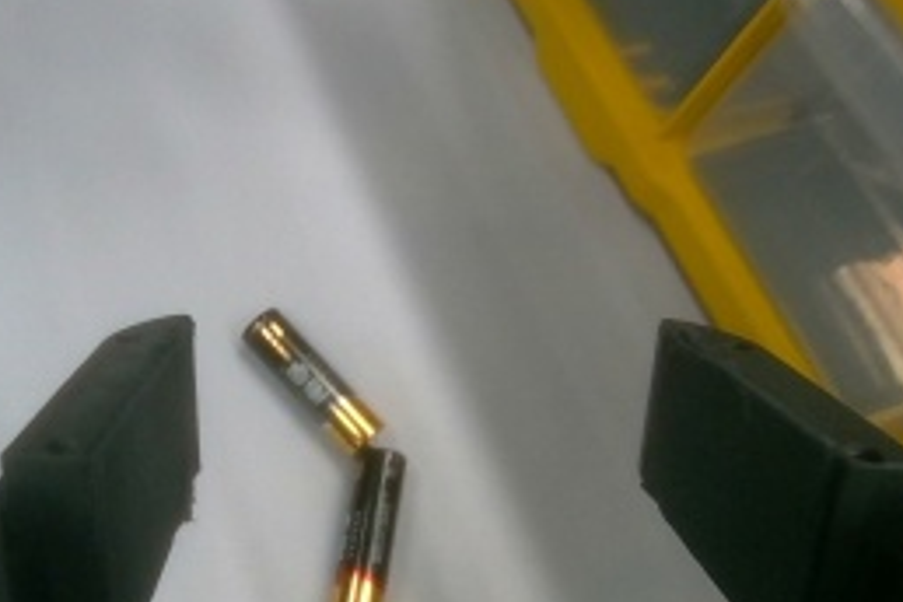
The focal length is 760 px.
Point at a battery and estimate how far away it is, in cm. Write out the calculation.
Pixel: (309, 376)
Edges: (252, 321), (371, 439)
Apparent span = √((371 - 252)² + (439 - 321)²) = 168 px
Real span ≈ 4.8 cm
Depth = focal length · real span / apparent span = 760 · 4.8 / 168 = 21.7 cm
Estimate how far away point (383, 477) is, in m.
0.206
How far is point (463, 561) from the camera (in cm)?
21.4
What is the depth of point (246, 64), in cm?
27.4
